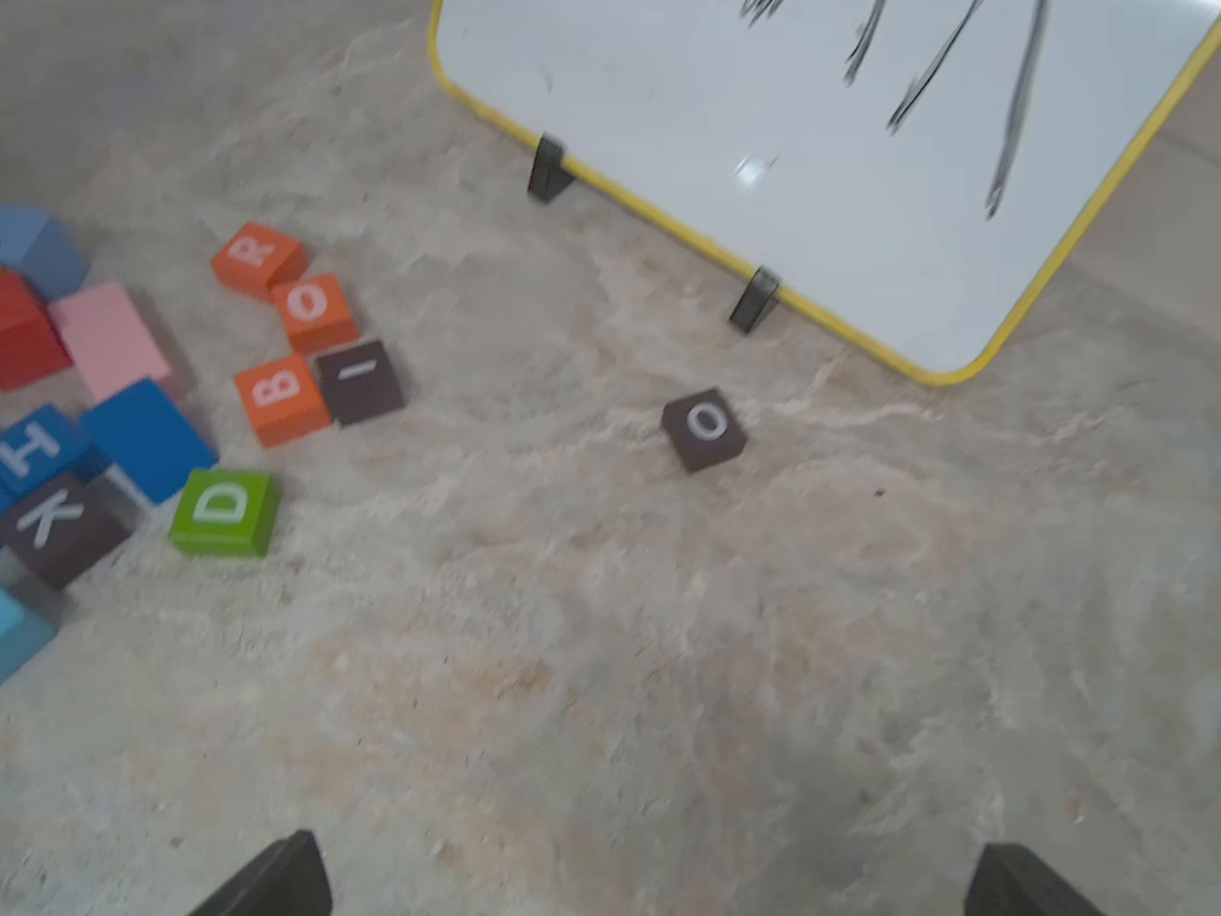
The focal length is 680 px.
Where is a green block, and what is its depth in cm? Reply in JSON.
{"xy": [226, 511], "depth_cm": 26.9}
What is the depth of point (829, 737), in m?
0.275
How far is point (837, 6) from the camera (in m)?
0.306
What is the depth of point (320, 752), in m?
0.247
